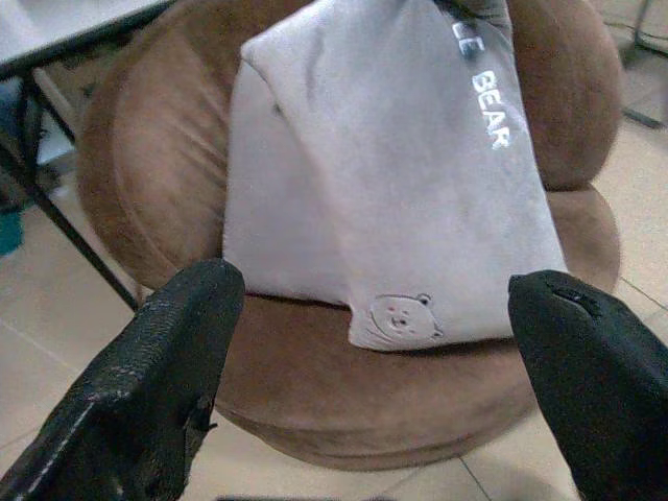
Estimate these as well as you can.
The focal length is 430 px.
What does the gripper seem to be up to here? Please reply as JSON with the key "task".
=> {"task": "approaching a soft grey fabric item, apparently to handle it"}
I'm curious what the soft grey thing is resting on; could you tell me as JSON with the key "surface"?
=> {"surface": "a padded brown chair"}
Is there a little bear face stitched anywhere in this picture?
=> Yes, there is a small bear face stitched near the bottom edge of the grey fabric item.
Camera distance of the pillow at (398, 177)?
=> 45.7 cm.
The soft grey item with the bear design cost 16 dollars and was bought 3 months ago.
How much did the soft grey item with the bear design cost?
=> It cost 16 dollars.
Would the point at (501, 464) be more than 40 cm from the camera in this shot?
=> Yes.
